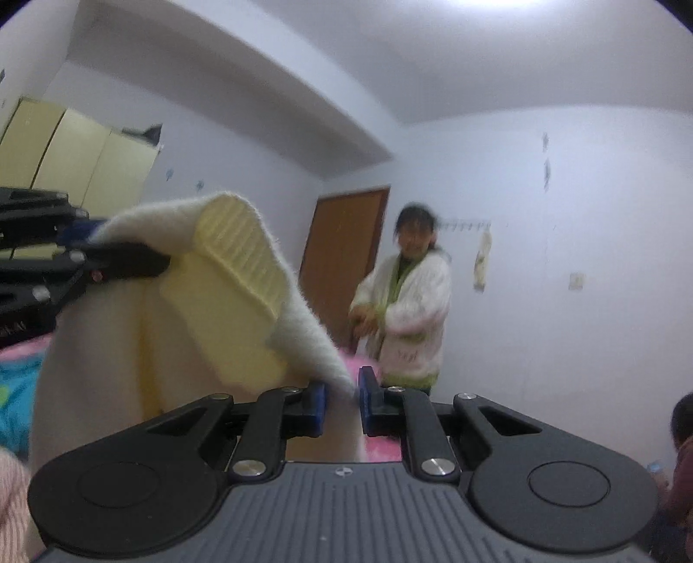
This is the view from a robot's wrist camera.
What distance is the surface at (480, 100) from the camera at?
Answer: Roughly 6.3 feet.
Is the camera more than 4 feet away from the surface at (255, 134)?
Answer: yes
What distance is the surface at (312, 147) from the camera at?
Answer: That's 9.5 feet.
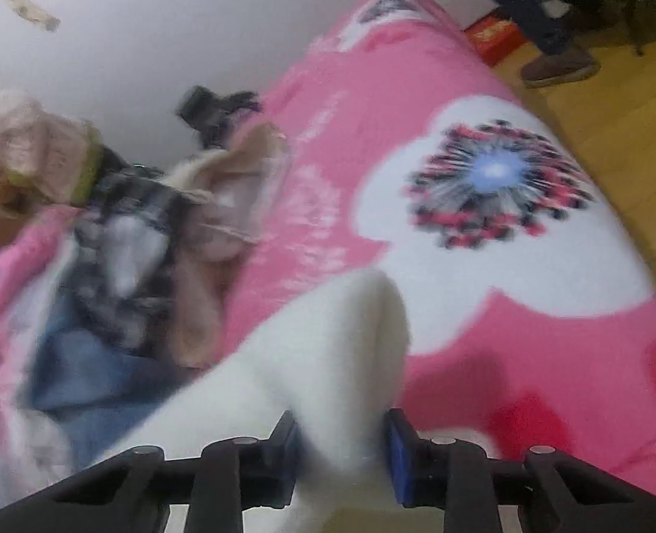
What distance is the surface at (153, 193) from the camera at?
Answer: Roughly 1.6 feet.
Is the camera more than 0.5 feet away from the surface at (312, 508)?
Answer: no
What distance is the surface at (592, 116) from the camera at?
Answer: That's 3.0 feet.
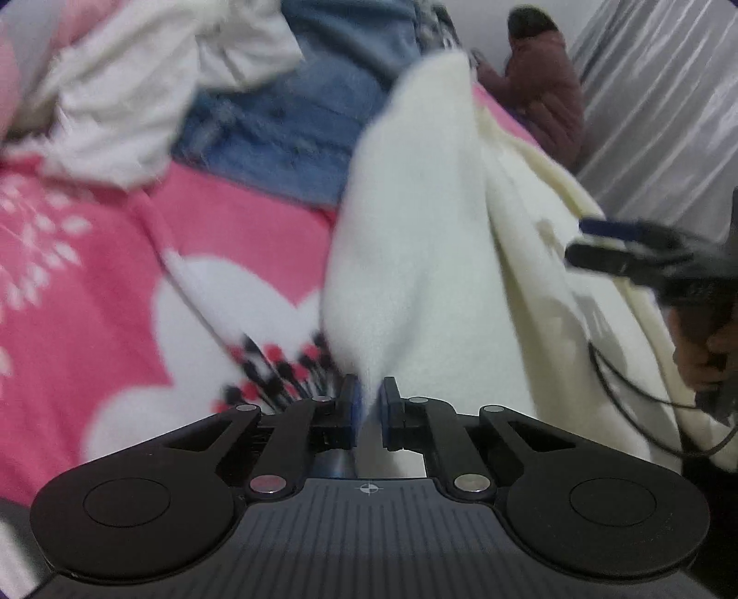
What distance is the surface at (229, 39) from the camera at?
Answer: Roughly 0.7 feet.
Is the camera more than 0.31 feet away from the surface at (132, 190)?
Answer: yes
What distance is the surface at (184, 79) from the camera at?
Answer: That's 0.7 feet.
